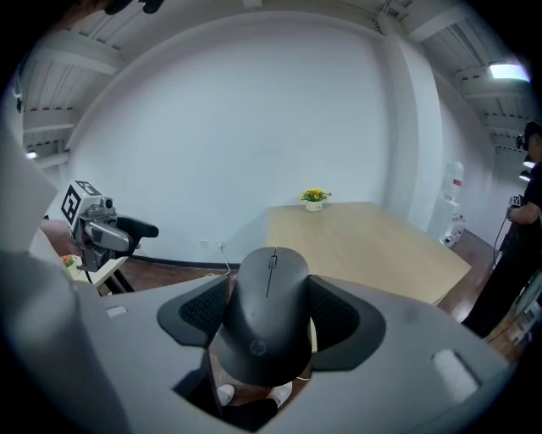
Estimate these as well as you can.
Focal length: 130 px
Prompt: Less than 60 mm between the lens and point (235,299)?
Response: No.

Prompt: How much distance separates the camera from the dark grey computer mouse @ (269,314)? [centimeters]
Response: I'd estimate 6.7 cm.

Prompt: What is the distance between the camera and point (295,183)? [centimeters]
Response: Close to 103.7 cm.

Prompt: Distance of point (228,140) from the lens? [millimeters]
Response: It's 914 mm away.

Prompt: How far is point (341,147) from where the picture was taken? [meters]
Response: 0.912 m, roughly.

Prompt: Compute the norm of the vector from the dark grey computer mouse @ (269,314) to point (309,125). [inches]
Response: Straight line: 45.3 in.

